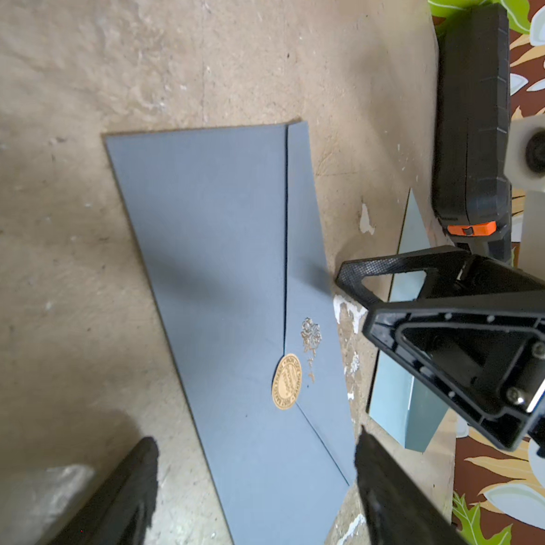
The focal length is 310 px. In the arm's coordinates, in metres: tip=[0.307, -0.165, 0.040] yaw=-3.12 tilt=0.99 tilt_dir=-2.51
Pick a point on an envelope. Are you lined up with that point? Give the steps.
Envelope: at (219, 197)
Where the gripper would land if lowered vertically: (199, 426)
Gap right in the image: about 0.008 m
Gap up in the image: about 0.080 m
Image right, in the arm's axes = (cos(yaw), sin(yaw)) = (cos(-3.12), sin(-3.12)) = (-1.000, -0.022)
Image up, in the arm's axes = (-sin(yaw), cos(yaw)) = (0.022, -1.000)
Move = gap right * image right + gap up * image up = 0.008 * (-1.000, -0.022) + 0.080 * (0.022, -1.000) = (-0.006, -0.080) m
New position = tip + move = (0.307, -0.165) + (-0.006, -0.080) = (0.301, -0.245) m
Length of the move = sqrt((-0.006)^2 + (-0.080)^2) = 0.080 m
Lined up (within 0.02 m)? 0.080 >= 0.02, so no
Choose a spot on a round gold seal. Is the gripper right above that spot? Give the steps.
Round gold seal: at (288, 375)
Where the gripper would land if lowered vertically: (199, 426)
Gap right in the image: about 0.056 m
Gap up in the image: about 0.006 m
Image right, in the arm's axes = (cos(yaw), sin(yaw)) = (cos(-3.12), sin(-3.12)) = (-1.000, -0.022)
Image up, in the arm's axes = (-sin(yaw), cos(yaw)) = (0.022, -1.000)
Move = gap right * image right + gap up * image up = 0.056 * (-1.000, -0.022) + 0.006 * (0.022, -1.000) = (-0.056, -0.007) m
New position = tip + move = (0.307, -0.165) + (-0.056, -0.007) = (0.251, -0.172) m
Length of the move = sqrt((-0.056)^2 + (-0.007)^2) = 0.056 m
Lined up (within 0.02 m)? 0.056 >= 0.02, so no
